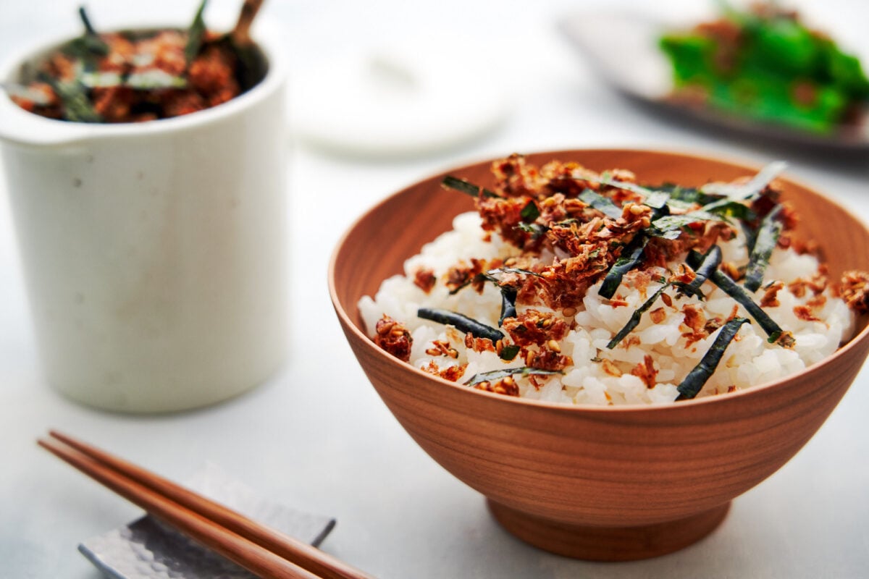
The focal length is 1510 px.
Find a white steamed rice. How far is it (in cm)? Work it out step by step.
Pixel: (609, 320)
Opposite edges: (359, 306), (846, 338)
Size in the image = √((846 - 359)² + (338 - 306)²) = 488 px
Real size ≈ 10.7 cm
Depth = focal length · real size / size in the image = 1510 · 10.7 / 488 = 33.1 cm
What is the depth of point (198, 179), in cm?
38.4
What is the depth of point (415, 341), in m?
0.35
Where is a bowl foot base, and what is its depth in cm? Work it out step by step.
Pixel: (608, 535)
Opposite edges: (495, 518), (720, 523)
Size in the image = √((720 - 495)² + (523 - 518)²) = 225 px
Real size ≈ 5.1 cm
Depth = focal length · real size / size in the image = 1510 · 5.1 / 225 = 34.2 cm
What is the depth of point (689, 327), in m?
0.33
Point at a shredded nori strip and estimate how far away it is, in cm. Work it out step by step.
Pixel: (508, 373)
Opposite edges: (465, 382), (562, 371)
Size in the image = √((562 - 465)² + (382 - 371)²) = 98 px
Real size ≈ 2.1 cm
Depth = focal length · real size / size in the image = 1510 · 2.1 / 98 = 32.4 cm
